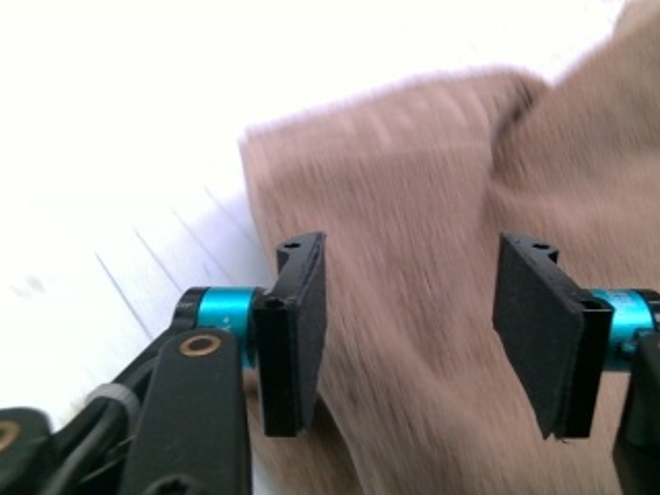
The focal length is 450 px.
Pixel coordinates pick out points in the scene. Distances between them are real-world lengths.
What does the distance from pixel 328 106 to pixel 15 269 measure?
0.181 m

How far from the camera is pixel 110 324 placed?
0.194m

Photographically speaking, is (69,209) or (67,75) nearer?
(69,209)

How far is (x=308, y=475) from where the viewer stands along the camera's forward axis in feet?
0.506

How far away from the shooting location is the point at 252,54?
12.16 inches

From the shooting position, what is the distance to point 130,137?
0.262 meters

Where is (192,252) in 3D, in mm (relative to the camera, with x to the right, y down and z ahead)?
(-63, 2, 215)

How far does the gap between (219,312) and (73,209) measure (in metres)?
0.184

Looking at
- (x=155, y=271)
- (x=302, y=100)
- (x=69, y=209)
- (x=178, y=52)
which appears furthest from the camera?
(x=178, y=52)

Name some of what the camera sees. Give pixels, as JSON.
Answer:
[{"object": "towel", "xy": [417, 186]}]

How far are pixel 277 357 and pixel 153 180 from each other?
19.3cm

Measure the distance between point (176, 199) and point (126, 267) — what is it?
4.3cm

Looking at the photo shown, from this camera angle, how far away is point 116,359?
185mm

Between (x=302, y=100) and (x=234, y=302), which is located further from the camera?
(x=302, y=100)

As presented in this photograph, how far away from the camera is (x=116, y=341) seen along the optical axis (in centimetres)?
19.0

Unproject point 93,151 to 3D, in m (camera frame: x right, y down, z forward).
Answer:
(-0.128, -0.052, 0.256)

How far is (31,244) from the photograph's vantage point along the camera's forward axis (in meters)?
0.220

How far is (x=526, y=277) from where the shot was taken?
8.7 cm
